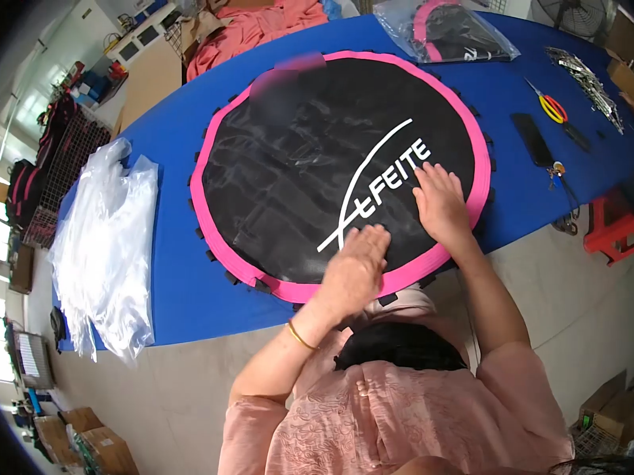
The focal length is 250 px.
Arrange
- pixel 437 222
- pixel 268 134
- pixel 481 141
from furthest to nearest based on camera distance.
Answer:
1. pixel 268 134
2. pixel 481 141
3. pixel 437 222

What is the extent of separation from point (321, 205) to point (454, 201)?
25.5 cm

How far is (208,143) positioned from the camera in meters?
0.618

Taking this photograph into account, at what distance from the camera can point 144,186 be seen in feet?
1.960

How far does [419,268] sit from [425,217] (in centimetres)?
9.3

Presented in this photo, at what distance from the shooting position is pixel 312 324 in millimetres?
343

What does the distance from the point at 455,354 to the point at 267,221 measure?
457 mm

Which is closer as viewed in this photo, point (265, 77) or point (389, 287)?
point (389, 287)

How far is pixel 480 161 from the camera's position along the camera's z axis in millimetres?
420

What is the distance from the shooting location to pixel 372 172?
47.4cm

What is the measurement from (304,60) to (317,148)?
0.377 m

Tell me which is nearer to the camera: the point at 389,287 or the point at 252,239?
the point at 389,287

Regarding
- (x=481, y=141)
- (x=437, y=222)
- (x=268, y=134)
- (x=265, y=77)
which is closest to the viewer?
(x=437, y=222)

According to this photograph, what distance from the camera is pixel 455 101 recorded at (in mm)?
472

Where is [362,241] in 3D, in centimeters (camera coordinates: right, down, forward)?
(7.7, 0.7, 41.3)

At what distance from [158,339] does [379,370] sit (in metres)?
0.559

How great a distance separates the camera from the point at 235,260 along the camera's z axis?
1.556 ft

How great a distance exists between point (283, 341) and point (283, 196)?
29.5 cm

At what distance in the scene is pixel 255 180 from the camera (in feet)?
1.758

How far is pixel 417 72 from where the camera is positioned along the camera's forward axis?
0.520m

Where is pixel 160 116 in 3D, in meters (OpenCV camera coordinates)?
(-0.638, -0.480, 0.747)

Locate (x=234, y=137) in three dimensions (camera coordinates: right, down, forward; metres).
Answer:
(-0.228, -0.271, 0.602)
